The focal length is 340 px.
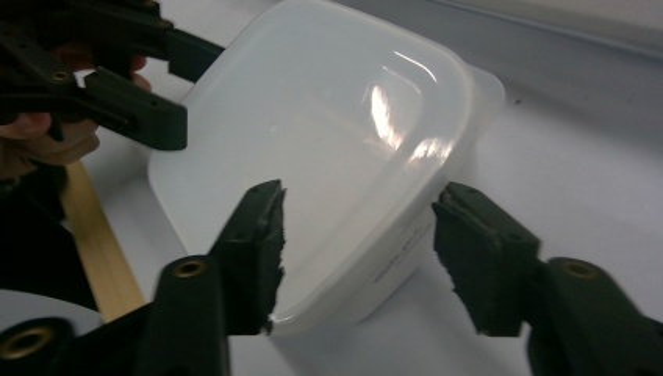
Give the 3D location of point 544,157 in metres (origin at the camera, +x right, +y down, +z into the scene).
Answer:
(0.096, -0.013, 0.151)

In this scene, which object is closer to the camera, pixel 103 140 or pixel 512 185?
pixel 512 185

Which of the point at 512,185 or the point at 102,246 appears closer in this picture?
the point at 512,185

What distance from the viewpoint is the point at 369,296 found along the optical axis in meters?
0.155

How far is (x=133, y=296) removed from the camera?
0.231 metres

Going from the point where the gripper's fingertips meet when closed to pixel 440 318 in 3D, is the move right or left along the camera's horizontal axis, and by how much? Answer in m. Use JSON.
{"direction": "right", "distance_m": 0.037}

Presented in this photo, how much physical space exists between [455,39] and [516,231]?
0.161m

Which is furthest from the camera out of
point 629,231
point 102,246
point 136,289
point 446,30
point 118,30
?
point 102,246

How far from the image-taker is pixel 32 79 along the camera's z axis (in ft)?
0.442

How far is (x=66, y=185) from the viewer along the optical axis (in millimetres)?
334

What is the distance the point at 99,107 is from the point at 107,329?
103 millimetres

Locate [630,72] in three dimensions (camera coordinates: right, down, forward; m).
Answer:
(0.135, -0.051, 0.152)

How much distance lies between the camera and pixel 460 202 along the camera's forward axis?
0.284 ft

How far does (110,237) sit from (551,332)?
0.968ft

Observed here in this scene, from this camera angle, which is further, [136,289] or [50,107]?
[136,289]

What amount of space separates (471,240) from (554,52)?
0.146 metres

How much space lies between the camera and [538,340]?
66 mm

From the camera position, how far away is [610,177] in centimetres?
13.8

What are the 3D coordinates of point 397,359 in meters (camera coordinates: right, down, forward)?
(0.028, 0.071, 0.141)

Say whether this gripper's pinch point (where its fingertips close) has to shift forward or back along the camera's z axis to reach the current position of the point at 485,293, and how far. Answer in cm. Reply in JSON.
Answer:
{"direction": "back", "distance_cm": 3.9}

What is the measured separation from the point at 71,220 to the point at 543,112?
374 millimetres

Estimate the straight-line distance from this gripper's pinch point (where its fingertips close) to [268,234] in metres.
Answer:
0.045

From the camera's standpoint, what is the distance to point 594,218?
13.4 cm

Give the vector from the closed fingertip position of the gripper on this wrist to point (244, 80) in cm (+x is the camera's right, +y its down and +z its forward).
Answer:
(-5.0, -5.8, 5.0)

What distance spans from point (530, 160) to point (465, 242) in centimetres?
9.6

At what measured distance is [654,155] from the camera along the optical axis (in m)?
0.135

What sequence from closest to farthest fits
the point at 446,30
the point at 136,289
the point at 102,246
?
the point at 446,30 → the point at 136,289 → the point at 102,246
